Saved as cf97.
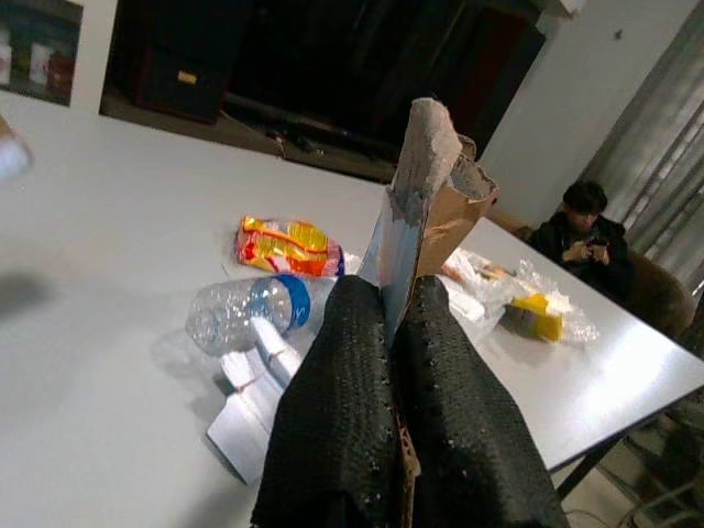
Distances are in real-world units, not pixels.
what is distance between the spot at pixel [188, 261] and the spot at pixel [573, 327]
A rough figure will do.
55cm
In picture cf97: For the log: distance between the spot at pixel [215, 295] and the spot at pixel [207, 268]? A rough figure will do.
roughly 11cm
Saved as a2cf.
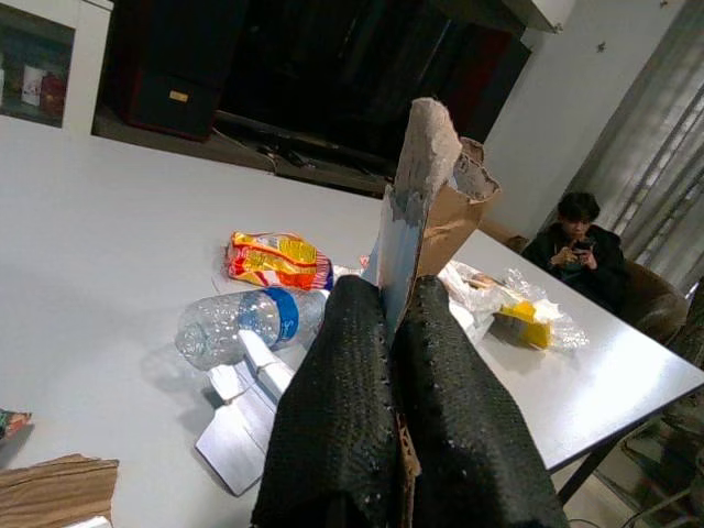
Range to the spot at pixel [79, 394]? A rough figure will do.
Maybe 27cm.
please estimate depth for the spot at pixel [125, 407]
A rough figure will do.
Depth: 28cm.
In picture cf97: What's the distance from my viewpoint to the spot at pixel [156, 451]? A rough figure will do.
25cm from the camera.
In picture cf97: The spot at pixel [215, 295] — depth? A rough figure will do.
Approximately 33cm.
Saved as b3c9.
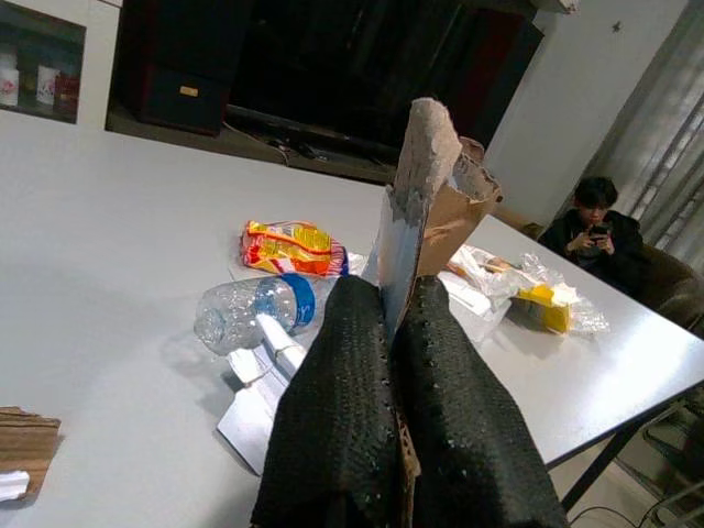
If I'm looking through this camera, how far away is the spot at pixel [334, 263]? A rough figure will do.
The depth is 50cm.
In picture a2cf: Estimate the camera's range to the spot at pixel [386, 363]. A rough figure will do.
About 7cm from the camera.
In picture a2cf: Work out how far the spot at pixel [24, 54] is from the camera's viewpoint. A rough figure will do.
About 98cm from the camera.
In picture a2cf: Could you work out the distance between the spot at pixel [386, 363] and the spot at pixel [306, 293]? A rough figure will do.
Approximately 37cm.
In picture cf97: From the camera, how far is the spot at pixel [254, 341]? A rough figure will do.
I'd estimate 33cm.
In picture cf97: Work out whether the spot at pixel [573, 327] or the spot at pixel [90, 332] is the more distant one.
The spot at pixel [573, 327] is farther.
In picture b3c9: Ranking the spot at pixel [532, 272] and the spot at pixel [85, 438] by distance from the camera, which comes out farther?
Probably the spot at pixel [532, 272].
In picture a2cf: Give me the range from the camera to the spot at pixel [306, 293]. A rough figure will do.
44cm from the camera.
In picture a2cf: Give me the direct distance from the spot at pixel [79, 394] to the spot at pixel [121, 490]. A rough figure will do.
I get 7cm.
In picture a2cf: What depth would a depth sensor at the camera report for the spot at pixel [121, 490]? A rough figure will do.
It's roughly 23cm from the lens.
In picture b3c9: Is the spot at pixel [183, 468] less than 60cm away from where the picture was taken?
yes
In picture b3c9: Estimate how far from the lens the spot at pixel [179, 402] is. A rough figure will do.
About 29cm.
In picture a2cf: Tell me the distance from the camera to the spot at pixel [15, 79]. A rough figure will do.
I'd estimate 99cm.
